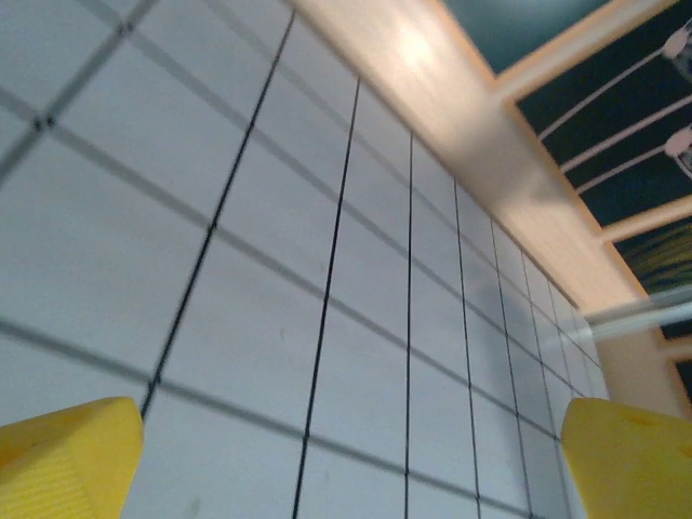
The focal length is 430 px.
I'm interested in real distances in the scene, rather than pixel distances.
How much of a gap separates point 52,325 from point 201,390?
0.250 ft

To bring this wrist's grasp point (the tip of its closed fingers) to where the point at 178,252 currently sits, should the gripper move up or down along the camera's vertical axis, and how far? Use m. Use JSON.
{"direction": "up", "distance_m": 0.040}

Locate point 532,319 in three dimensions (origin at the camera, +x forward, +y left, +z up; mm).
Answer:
(626, -277, -84)

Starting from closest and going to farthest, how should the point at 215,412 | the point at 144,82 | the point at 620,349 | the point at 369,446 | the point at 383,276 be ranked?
the point at 215,412 < the point at 144,82 < the point at 369,446 < the point at 383,276 < the point at 620,349

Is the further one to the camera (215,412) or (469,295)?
(469,295)

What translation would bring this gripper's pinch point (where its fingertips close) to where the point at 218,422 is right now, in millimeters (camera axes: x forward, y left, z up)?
(129, 67, -50)

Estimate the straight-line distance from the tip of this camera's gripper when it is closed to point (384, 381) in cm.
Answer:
24.8

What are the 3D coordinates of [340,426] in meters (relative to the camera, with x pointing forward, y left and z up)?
(0.282, 0.003, -0.109)

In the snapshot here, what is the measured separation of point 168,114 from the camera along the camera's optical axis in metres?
0.273

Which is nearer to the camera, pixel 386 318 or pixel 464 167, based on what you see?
pixel 386 318

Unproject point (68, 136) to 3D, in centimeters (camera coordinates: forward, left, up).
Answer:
(22.0, 14.3, 6.5)

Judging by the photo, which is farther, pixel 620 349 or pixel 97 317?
pixel 620 349

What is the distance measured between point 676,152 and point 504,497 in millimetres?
512

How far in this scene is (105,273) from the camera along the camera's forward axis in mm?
209

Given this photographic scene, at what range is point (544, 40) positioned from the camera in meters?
0.476

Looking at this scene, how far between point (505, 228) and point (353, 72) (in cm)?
36.1

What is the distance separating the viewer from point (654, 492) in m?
0.068

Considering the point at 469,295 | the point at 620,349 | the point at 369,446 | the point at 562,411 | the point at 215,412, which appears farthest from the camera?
the point at 620,349

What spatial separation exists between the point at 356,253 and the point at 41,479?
1.016 feet

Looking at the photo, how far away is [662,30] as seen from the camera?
1.512 feet

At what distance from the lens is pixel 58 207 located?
204mm

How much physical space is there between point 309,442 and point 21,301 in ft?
0.557

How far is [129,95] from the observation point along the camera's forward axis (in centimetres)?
25.7

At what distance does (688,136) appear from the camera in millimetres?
558

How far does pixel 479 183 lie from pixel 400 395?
1.334ft

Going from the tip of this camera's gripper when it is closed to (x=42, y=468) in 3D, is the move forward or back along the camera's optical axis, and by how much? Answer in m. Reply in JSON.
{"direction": "back", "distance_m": 0.028}

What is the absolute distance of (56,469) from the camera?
0.224 ft
